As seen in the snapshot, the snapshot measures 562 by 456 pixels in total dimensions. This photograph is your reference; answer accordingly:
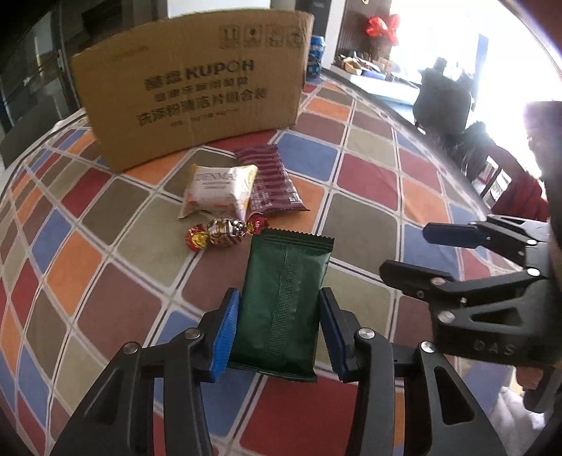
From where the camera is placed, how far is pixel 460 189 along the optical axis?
23.2cm

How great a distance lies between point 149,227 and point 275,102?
0.180m

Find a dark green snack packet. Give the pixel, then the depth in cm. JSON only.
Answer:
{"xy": [288, 267], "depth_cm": 12.5}

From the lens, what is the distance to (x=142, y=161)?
19.1 cm

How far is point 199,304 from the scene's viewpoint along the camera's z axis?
0.433 ft

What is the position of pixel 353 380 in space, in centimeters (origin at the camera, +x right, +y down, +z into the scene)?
(2.7, 5.1, 6.2)

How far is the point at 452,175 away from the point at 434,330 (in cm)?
30.8

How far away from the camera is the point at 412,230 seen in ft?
0.589

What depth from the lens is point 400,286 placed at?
116mm

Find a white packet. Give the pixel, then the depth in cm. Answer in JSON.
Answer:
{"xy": [220, 191], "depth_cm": 15.1}

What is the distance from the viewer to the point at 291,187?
18.1 centimetres

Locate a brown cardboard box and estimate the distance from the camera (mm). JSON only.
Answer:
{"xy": [190, 95], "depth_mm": 156}

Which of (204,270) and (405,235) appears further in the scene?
(405,235)

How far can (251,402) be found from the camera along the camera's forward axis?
0.102 meters

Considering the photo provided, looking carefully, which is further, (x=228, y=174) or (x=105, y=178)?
(x=105, y=178)

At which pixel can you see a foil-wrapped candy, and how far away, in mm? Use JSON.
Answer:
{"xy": [225, 232], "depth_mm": 144}

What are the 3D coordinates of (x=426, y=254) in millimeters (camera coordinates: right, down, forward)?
(138, 14, 167)

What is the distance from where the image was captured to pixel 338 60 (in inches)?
66.12

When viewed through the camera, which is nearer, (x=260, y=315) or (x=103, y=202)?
(x=260, y=315)

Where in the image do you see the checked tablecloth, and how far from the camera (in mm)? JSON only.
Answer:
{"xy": [369, 175], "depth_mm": 213}

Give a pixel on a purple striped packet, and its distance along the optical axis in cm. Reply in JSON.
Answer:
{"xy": [272, 179], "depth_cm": 18.3}

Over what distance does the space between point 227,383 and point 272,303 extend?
6.0cm

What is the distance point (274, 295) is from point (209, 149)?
0.583ft
